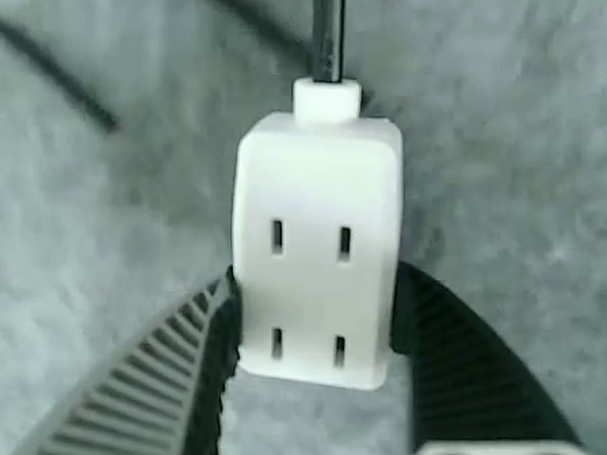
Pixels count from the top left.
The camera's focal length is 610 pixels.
Looking through the camera, the white outlet socket is about 10 cm away.
End to end, the white outlet socket spans about 6 cm.
For the white outlet socket, the width is 3 cm.
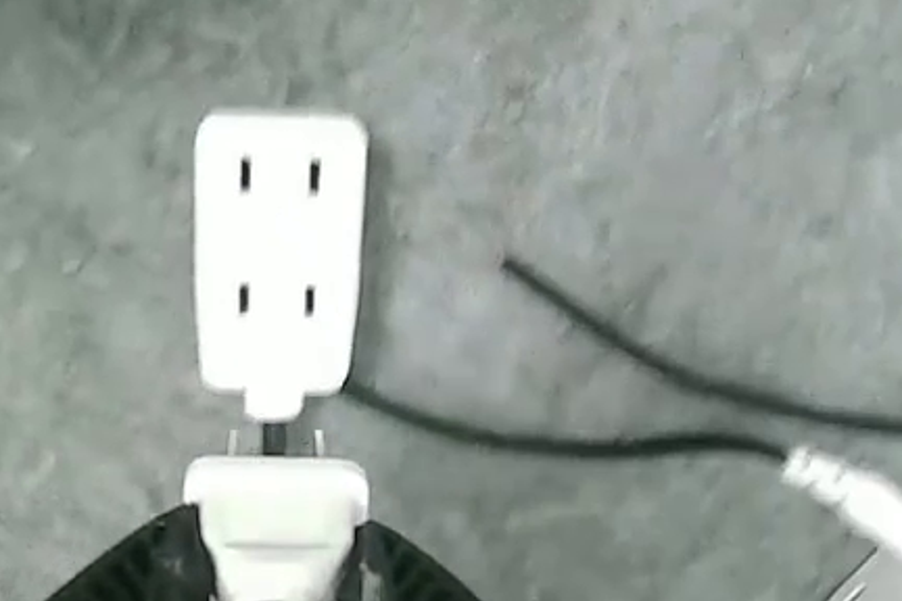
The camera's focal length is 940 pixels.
Looking through the camera, the white plug is about 12 cm away.
End to end, the outlet block spans about 6 cm.
For the outlet block, the width is 3 cm.
